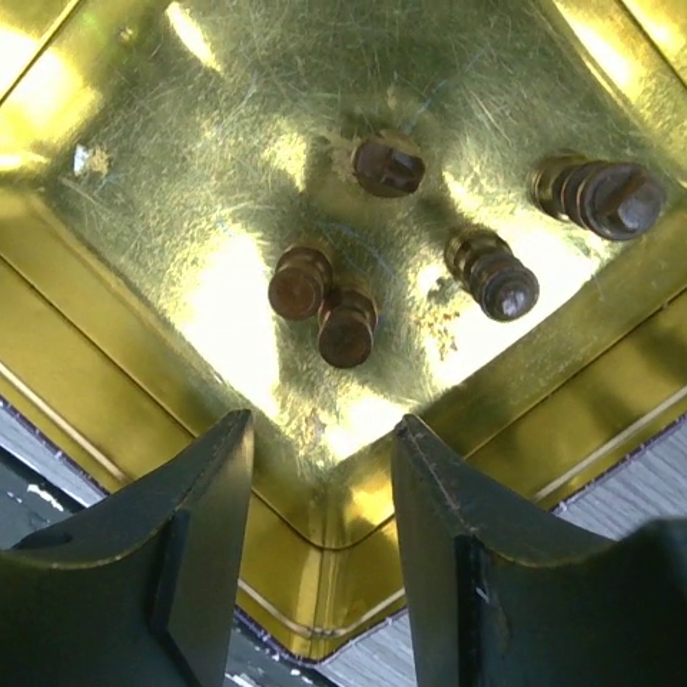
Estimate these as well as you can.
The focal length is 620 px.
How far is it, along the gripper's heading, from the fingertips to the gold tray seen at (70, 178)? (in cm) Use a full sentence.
In the pointing direction, the distance still to close between the jaws and the gold tray is 6.8 cm.
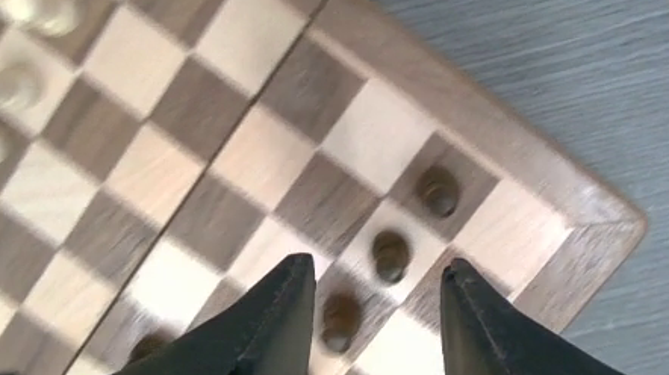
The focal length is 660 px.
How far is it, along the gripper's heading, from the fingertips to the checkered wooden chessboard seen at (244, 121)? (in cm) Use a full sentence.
In the pointing direction, the distance still to close between the jaws and the checkered wooden chessboard is 8.9 cm.
